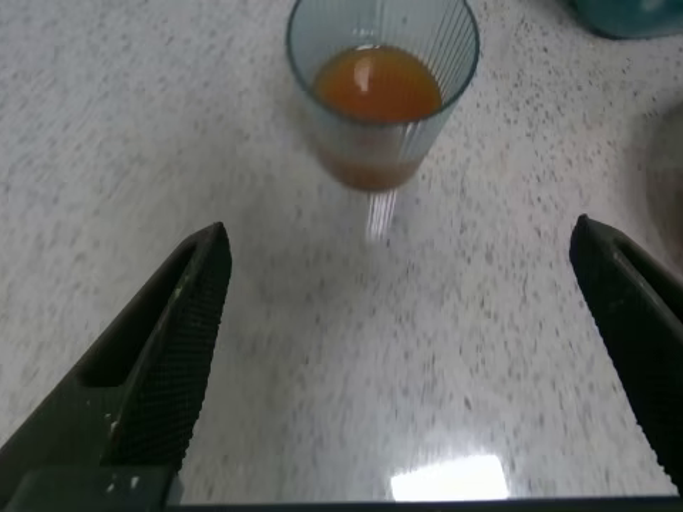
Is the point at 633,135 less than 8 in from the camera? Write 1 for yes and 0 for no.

0

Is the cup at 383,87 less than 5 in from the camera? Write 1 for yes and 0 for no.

0

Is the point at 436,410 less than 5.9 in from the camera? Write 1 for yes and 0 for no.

0

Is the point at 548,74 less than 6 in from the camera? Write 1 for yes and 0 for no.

0

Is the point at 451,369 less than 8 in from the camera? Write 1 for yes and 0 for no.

0

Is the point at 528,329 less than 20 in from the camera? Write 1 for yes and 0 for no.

1

